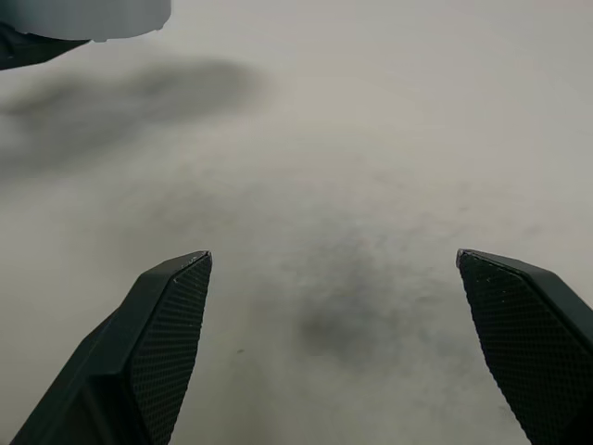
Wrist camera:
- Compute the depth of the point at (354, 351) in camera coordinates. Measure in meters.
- 0.133 m from the camera.
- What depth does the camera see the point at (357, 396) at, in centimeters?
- Estimated at 12.1 cm.
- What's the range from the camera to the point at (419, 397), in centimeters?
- I'd estimate 12.1 cm.
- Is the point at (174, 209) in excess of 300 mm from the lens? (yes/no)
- no
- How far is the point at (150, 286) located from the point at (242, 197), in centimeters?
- Roughly 11.9 cm in a straight line.
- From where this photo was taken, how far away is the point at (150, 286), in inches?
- 2.9 in or so.
